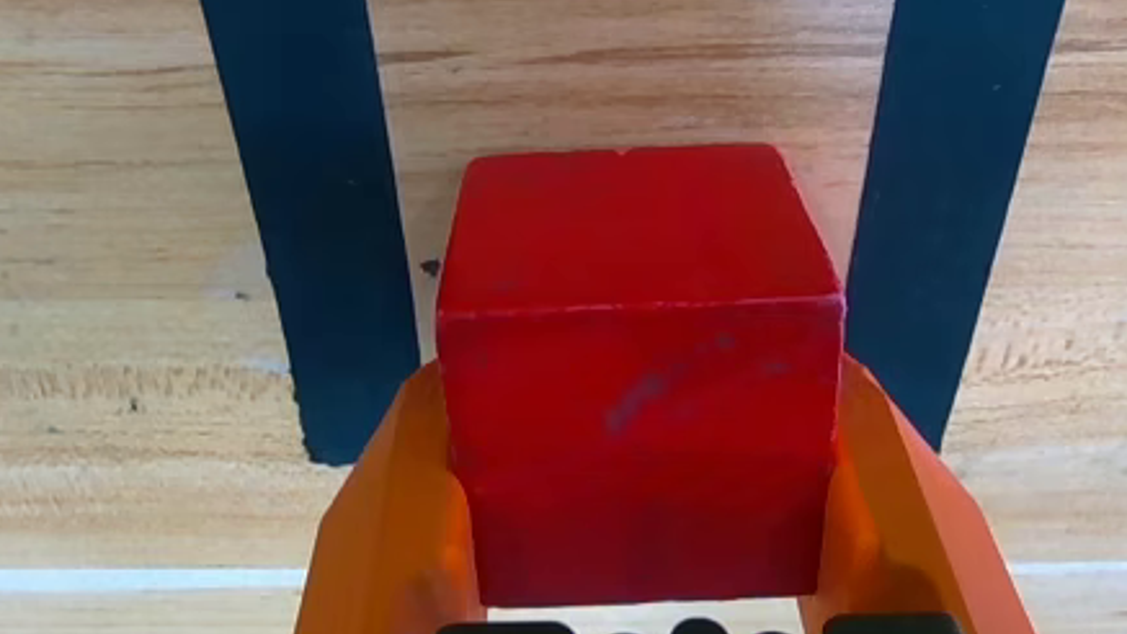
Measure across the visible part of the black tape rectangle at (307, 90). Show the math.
Actual span ≈ 2.0 cm
Opposite edges: (227, 110), (378, 74)
Span in pixels = √((378 − 227)² + (110 − 74)²) = 155 px
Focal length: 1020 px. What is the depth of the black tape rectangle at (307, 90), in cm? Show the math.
Distance = focal length × actual span ÷ span in pixels = 1020 × 2.0 ÷ 155 = 13.2 cm
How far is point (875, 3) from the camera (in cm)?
11.9
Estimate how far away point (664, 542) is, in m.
0.11
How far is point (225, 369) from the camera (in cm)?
15.5
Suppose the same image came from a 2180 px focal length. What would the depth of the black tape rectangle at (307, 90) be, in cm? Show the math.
Distance = focal length × actual span ÷ span in pixels = 2180 × 2.0 ÷ 155 = 28.1 cm
